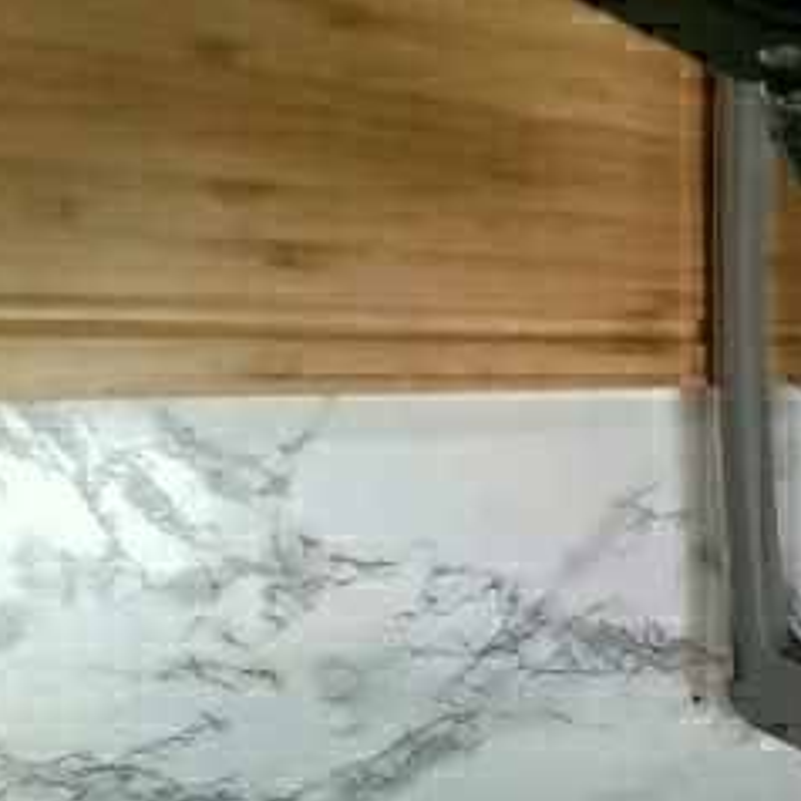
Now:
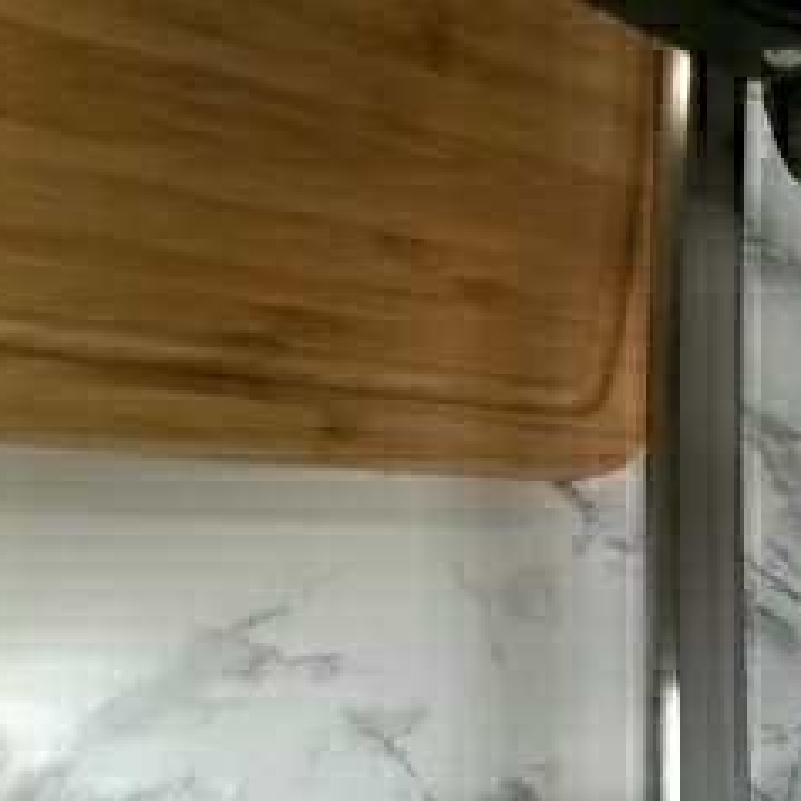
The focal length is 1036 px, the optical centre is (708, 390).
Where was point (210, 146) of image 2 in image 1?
[610, 181]
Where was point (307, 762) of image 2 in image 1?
[675, 580]
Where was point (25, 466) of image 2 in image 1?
[510, 407]
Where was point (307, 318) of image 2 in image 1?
[673, 295]
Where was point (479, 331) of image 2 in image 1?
[767, 290]
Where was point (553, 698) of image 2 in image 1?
out of view
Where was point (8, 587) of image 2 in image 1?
[509, 485]
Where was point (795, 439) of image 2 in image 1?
out of view
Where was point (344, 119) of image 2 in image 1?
[681, 146]
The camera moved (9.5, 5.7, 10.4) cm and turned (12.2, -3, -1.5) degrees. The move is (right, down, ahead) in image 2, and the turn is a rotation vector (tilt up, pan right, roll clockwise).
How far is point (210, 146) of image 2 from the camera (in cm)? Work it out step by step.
In image 1: (610, 181)
Lens distortion: small
Without the rotation = (610, 181) rotated by (-12.2, 3, 1.5) degrees = (669, 403)
Shift in x = 669 - 210 = 459 px
Pixels from centre = 669 - 708 = -39 px
Depth = (focal length * move right - pixels from centre * move ahead) / shift = (1036 * 9.5 - (-39) * 10.4) / 459 = (9842 - (-405.6)) / 459 = 10247.6 / 459 = 22.3 cm
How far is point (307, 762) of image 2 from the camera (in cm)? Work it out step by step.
In image 1: (675, 580)
Lens distortion: small
Without the rotation = (675, 580) rotated by (-12.2, 3, 1.5) degrees = (721, 821)
Shift in x = 721 - 307 = 414 px
Pixels from centre = 721 - 708 = 13 px
Depth = (focal length * move right - pixels from centre * move ahead) / shift = (1036 * 9.5 - 13 * 10.4) / 414 = (9842 - 135.2) / 414 = 9706.8 / 414 = 23.4 cm
